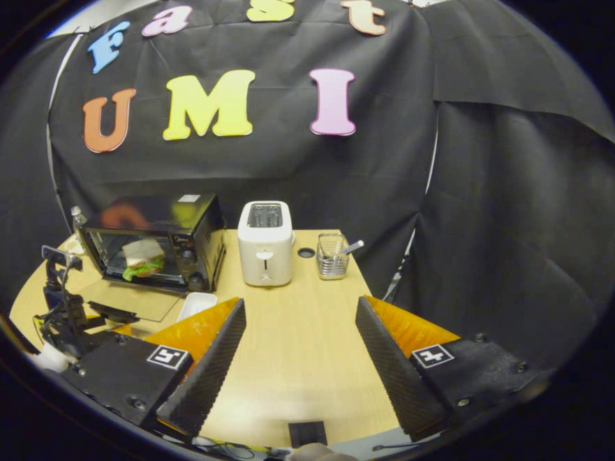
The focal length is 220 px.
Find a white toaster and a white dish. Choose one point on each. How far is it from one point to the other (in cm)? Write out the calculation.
White toaster: pixel (266, 236), depth ≈ 48.0 cm
White dish: pixel (201, 301), depth ≈ 44.5 cm
Offset across the image ≈ 22.7 cm
Depth offset = 48.0 - 44.5 = 3.5 cm
Total distance = √(offset across the image² + depth offset²) = √(22.7² + 3.5²) = 23.0 cm
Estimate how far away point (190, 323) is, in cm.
10.0
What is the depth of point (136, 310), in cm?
39.7
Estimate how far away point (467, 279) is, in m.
0.613
